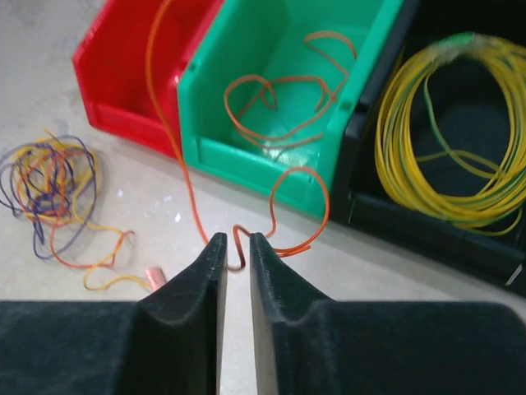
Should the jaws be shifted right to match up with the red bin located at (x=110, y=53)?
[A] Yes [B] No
B
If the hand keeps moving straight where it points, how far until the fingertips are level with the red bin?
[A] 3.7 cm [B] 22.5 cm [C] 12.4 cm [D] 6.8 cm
B
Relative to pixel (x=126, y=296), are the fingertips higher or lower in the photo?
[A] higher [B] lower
A
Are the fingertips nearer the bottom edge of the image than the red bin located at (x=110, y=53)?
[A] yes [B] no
A
